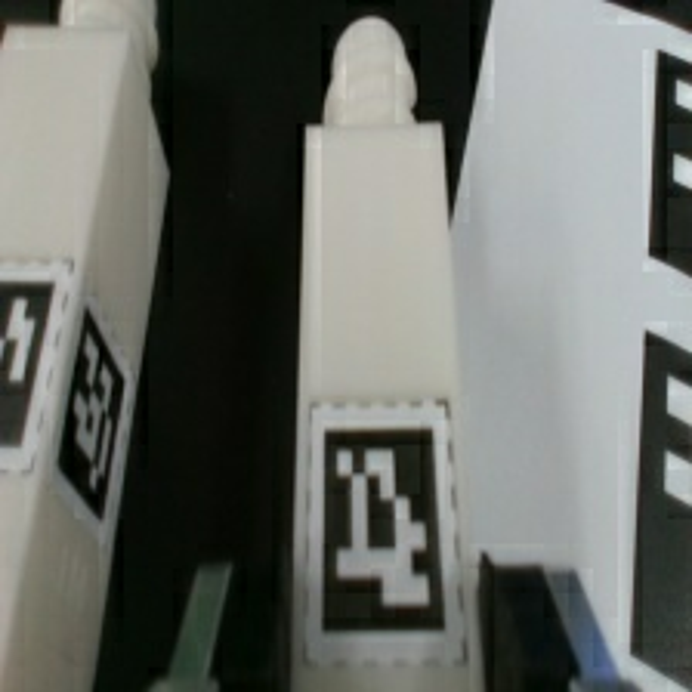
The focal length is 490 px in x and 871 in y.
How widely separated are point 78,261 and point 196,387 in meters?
0.03

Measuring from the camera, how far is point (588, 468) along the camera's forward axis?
117 millimetres

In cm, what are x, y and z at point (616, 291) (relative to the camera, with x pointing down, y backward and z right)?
(-0.7, -13.1, 7.1)

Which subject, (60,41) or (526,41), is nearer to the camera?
(60,41)

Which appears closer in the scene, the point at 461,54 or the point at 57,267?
the point at 57,267

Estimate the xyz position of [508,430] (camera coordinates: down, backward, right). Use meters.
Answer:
(0.012, -0.120, 0.038)

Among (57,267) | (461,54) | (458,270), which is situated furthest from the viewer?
(461,54)

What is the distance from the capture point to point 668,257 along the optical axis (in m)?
0.13

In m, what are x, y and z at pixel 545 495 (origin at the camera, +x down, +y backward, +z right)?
(0.021, -0.115, 0.046)

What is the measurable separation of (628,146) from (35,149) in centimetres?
15.6

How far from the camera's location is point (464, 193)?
14.1 cm

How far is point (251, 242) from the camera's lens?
13.7 cm

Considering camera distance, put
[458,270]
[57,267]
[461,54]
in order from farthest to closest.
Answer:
[461,54]
[458,270]
[57,267]

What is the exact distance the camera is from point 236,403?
12.3 centimetres

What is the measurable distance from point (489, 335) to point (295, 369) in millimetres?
51

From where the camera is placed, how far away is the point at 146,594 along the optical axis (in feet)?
0.36

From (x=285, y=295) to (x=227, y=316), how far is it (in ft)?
0.05

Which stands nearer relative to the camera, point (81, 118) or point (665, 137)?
point (81, 118)

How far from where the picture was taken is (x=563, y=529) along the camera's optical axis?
0.11m

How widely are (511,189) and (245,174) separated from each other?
77mm

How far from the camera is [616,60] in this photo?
155 mm

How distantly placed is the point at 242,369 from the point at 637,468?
3.84 inches

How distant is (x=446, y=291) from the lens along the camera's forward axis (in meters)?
0.09
